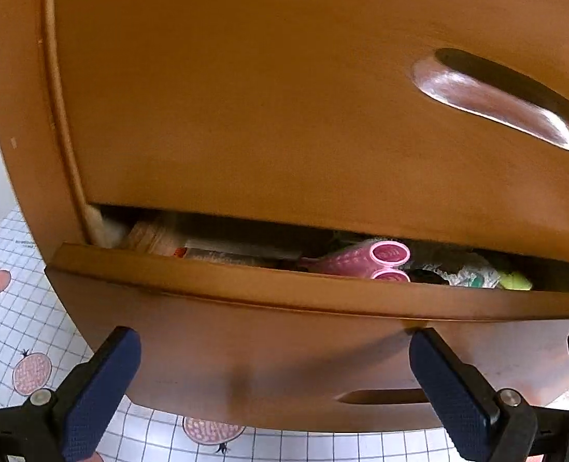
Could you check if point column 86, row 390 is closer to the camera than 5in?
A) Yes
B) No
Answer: A)
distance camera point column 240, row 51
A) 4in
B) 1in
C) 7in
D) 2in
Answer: A)
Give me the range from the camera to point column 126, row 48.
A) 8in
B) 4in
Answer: B)
